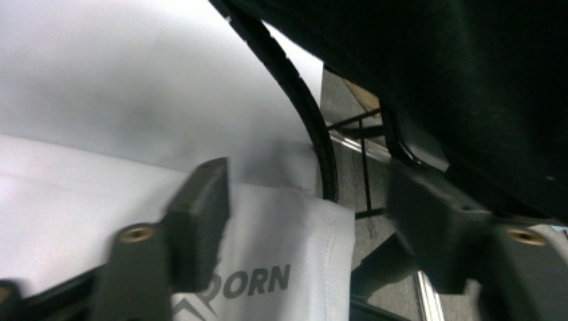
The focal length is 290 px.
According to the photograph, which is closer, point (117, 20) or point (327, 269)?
point (327, 269)

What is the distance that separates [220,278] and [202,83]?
10.3 centimetres

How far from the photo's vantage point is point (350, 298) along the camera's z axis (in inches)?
5.23

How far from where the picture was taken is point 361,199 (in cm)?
111.6

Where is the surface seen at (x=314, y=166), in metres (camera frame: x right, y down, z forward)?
(0.017, 0.003, 0.166)

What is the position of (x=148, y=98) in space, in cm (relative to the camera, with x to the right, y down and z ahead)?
(-6.6, -3.0, 14.0)

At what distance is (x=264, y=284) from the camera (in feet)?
0.388

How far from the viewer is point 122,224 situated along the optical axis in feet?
0.347

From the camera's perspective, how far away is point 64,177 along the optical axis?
0.345ft

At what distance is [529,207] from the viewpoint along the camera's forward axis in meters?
0.139

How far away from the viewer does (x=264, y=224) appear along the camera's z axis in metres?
0.132

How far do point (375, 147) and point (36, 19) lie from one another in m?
1.203

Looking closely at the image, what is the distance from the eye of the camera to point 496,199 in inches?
5.92

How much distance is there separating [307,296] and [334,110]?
1.250 metres

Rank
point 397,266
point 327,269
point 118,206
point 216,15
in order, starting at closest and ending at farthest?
1. point 118,206
2. point 327,269
3. point 216,15
4. point 397,266

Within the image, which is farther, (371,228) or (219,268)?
(371,228)

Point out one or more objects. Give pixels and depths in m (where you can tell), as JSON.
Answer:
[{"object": "white fabric", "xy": [281, 261], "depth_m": 0.126}, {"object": "dark sleeve", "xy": [454, 80]}, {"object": "black cable", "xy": [295, 100]}]

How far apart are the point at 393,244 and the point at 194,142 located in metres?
0.266
